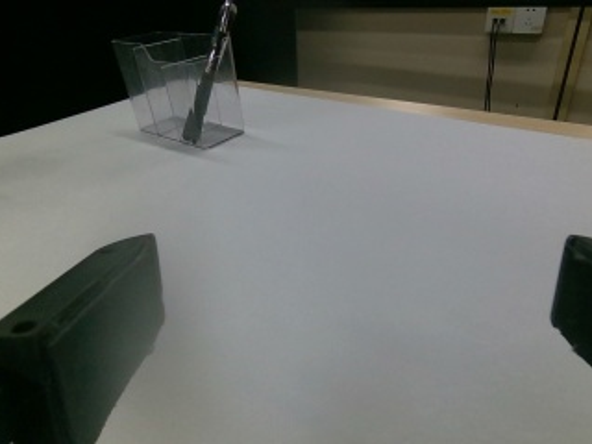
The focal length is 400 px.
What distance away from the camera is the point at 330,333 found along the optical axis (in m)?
0.198

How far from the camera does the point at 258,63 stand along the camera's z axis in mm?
1358

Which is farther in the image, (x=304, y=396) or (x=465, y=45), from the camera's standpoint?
(x=465, y=45)

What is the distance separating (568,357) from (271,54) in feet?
4.570

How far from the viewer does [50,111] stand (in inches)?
35.03

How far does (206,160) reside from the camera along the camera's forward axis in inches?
15.65

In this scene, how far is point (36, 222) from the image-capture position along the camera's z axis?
1.065ft

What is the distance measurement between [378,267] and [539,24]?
1.338 meters

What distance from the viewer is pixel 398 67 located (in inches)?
59.46

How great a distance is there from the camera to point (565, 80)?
4.024ft

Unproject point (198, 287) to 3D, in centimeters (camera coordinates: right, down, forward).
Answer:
(-5.6, 3.8, 23.8)

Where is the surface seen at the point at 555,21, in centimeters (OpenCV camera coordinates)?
(78.8, -61.0, 116.5)

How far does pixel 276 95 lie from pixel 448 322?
448 millimetres

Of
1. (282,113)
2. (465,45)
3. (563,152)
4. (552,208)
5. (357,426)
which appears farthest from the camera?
(465,45)

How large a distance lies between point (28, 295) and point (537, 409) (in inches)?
10.82

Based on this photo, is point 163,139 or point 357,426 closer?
point 357,426

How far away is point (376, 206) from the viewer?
293 millimetres
